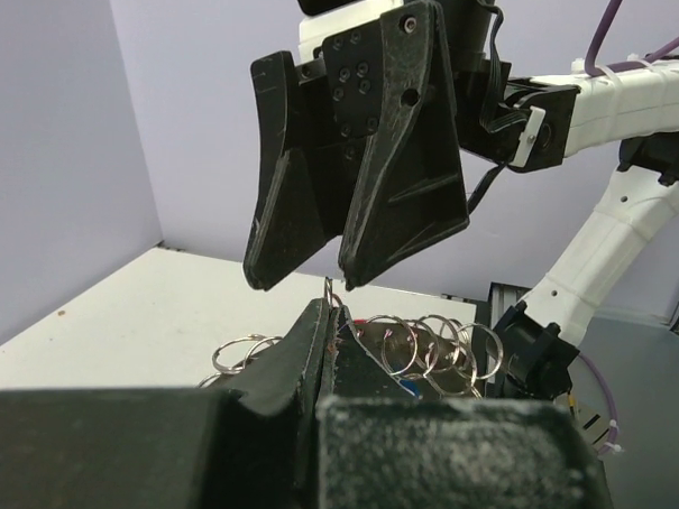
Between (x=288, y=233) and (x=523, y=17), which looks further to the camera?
(x=523, y=17)

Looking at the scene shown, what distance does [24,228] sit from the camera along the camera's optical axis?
71.2 cm

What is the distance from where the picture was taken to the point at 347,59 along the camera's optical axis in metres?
0.21

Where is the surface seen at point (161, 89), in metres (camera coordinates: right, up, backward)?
(-0.344, 0.319, -0.854)

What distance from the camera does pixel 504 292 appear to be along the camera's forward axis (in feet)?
2.62

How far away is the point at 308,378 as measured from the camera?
0.08 m

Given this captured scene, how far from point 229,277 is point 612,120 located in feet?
2.25

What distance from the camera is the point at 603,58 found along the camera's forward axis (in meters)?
0.61

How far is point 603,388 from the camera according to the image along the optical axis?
589 millimetres

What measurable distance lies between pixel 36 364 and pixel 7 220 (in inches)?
9.10

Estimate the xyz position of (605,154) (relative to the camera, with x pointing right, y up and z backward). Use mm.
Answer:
(403, 152, -661)

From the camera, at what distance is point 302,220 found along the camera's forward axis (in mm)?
215

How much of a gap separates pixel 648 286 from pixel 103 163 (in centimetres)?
99.2

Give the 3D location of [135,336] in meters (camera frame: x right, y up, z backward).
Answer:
(-0.327, -0.132, -0.703)

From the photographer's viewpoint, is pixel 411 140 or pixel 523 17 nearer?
pixel 411 140

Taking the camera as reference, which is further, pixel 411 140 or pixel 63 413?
pixel 411 140

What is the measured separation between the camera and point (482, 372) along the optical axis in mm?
624

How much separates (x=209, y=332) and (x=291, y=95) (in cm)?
56.3

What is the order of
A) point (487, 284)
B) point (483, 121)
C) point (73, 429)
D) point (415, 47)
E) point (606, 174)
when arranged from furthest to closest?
point (487, 284), point (606, 174), point (483, 121), point (415, 47), point (73, 429)

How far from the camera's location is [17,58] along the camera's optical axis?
0.66 meters

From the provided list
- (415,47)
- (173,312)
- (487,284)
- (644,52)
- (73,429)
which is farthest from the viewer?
(487,284)

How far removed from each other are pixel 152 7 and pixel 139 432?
93.5cm

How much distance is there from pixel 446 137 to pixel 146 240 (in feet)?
3.02
